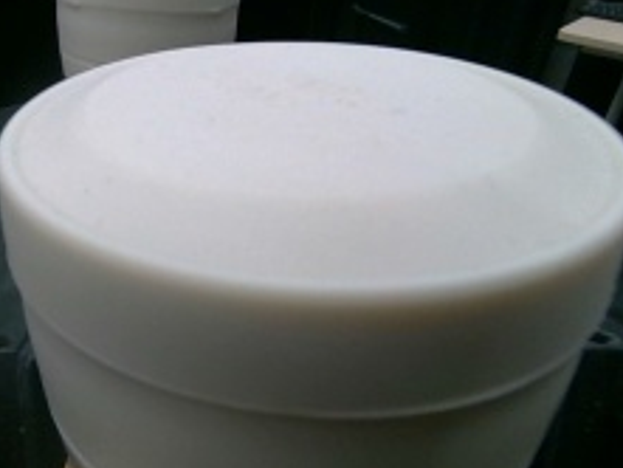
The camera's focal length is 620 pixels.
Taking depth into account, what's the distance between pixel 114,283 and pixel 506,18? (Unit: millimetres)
Approximately 2097 millimeters.

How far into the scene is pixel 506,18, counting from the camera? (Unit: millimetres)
The depth is 1949 millimeters.

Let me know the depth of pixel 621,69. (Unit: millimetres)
Its depth is about 1841 millimeters.

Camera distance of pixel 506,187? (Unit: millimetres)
Roughly 55 millimeters from the viewpoint.

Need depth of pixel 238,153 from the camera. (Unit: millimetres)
56 millimeters.

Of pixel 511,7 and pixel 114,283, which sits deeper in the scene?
That would be pixel 511,7.

